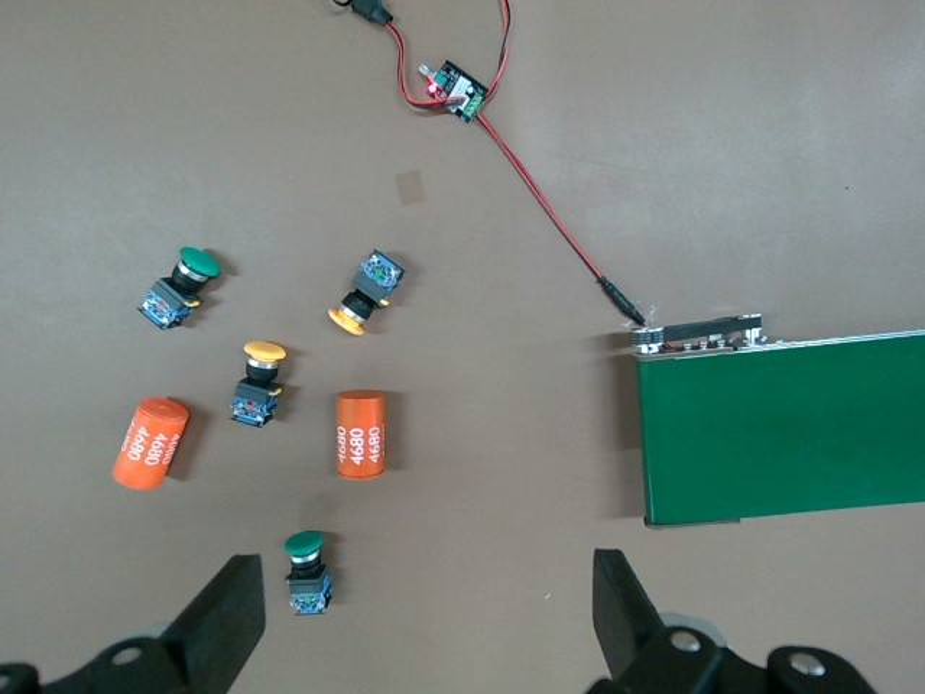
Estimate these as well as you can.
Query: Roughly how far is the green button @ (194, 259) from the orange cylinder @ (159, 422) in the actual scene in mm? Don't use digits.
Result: one hundred sixty millimetres
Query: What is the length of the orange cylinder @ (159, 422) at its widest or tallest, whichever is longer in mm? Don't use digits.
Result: eighty-nine millimetres
